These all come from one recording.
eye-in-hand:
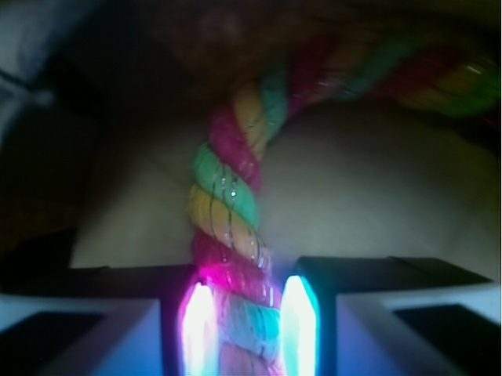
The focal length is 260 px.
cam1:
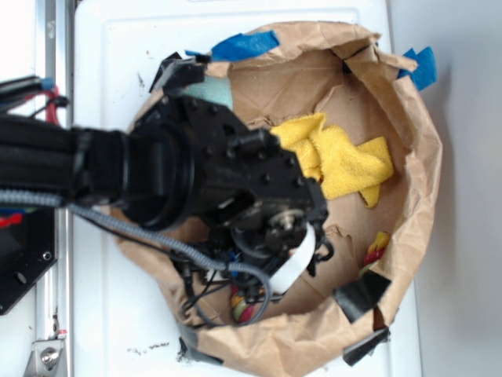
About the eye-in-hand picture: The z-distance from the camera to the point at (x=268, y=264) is 65 mm.
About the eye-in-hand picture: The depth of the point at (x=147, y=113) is 80 mm.
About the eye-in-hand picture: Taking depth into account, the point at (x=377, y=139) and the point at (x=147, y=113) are 68 mm apart.
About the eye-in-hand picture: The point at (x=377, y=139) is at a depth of 69 mm.
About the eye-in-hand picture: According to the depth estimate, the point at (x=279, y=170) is 71 mm from the camera.
